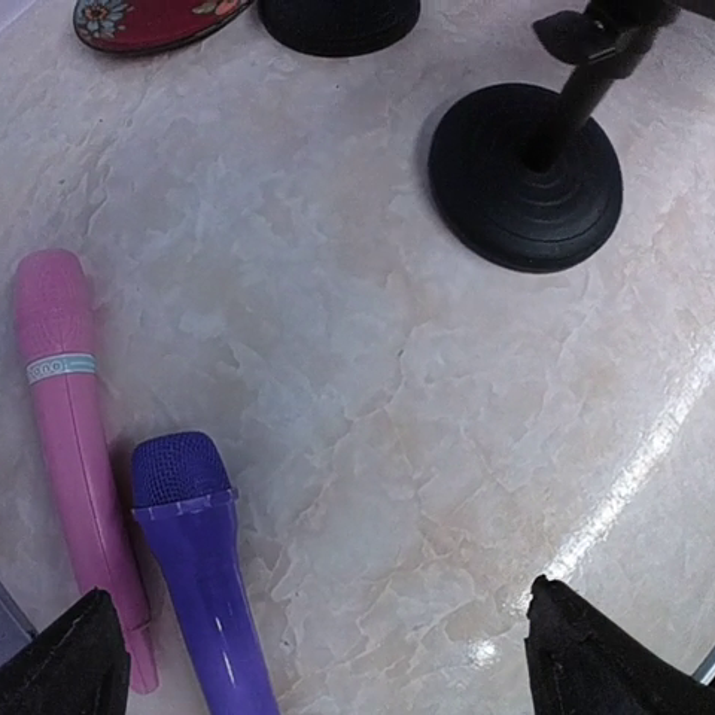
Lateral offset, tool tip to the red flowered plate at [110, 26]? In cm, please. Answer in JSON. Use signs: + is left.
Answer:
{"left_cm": 15.6}
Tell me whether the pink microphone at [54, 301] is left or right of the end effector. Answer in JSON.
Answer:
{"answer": "left"}
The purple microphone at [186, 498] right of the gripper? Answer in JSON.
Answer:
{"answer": false}
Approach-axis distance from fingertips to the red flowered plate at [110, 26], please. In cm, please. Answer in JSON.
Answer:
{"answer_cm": 33.7}
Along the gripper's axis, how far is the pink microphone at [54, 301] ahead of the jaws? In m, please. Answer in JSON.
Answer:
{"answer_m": 0.168}
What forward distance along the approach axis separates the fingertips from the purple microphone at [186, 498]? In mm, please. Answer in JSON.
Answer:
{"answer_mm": 101}
